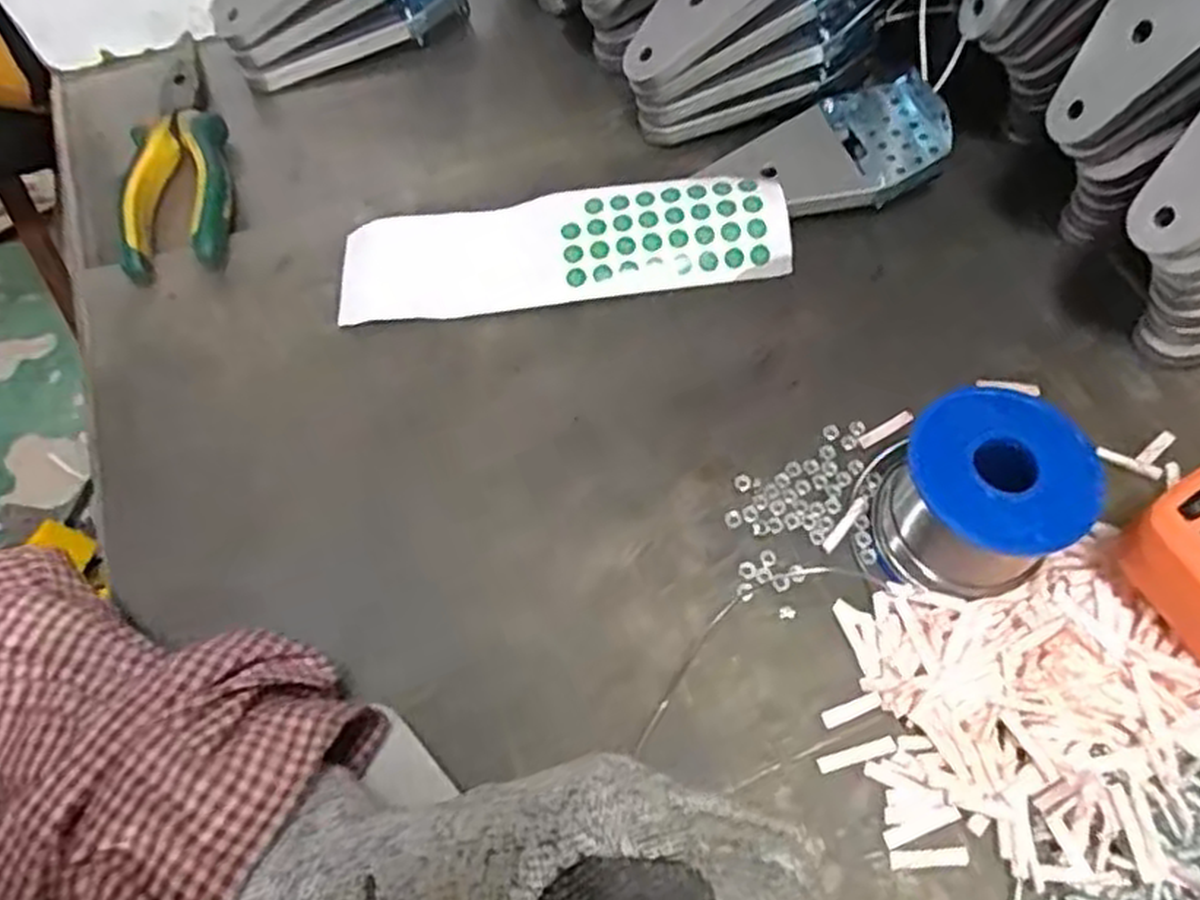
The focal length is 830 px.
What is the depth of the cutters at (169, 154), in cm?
44.6
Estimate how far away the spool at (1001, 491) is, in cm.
31.8
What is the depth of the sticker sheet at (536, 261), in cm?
41.3
